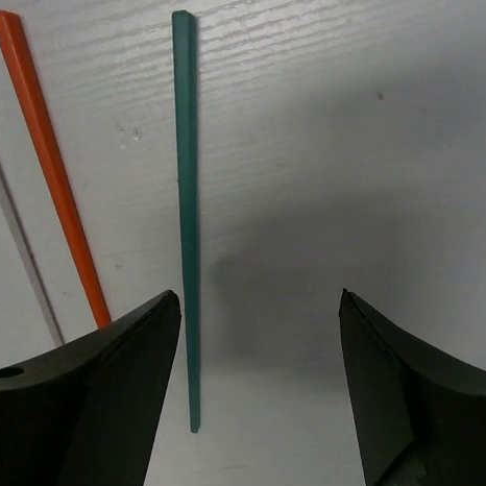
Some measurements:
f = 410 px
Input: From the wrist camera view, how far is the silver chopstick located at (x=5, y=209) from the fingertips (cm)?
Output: 11.5cm
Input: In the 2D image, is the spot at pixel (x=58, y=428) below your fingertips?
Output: yes
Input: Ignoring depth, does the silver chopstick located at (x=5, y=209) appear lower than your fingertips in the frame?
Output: no
